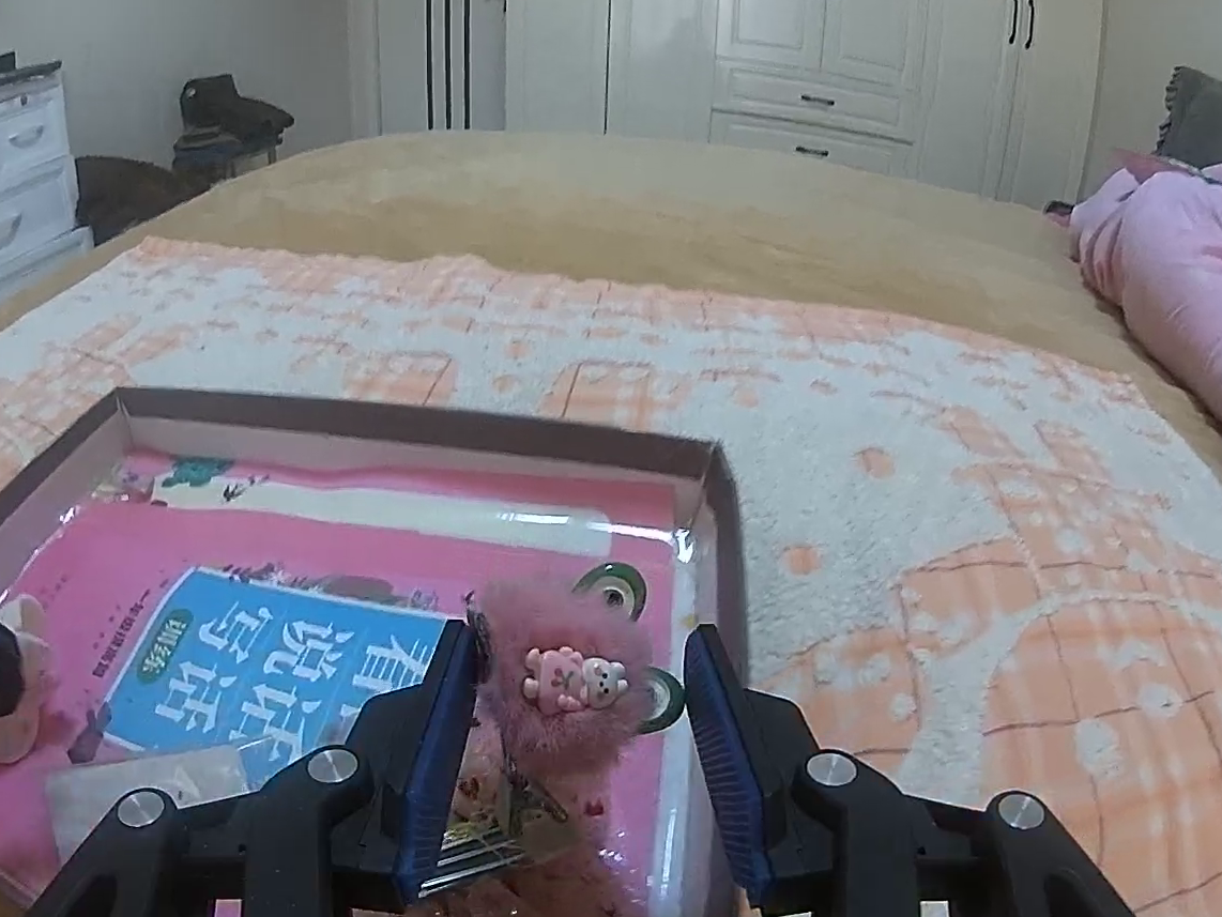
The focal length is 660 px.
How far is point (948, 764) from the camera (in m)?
0.17
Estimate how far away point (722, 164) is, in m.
1.10
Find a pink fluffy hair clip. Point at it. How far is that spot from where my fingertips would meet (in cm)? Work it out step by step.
Where the fingertips would meet: at (584, 662), depth ≈ 12.9 cm
Pink fluffy hair clip: at (564, 696), depth ≈ 10.3 cm
Forward = object depth - fingertip depth = 10.3 - 12.9 = -2.6 cm
Right of the fingertips ≈ -0.3 cm
Down from the fingertips ≈ -0.2 cm
Distance = √(forward² + right² + down²) = √((-2.6)² + (-0.3)² + (-0.2)²) = 2.6 cm
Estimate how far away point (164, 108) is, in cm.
167.2
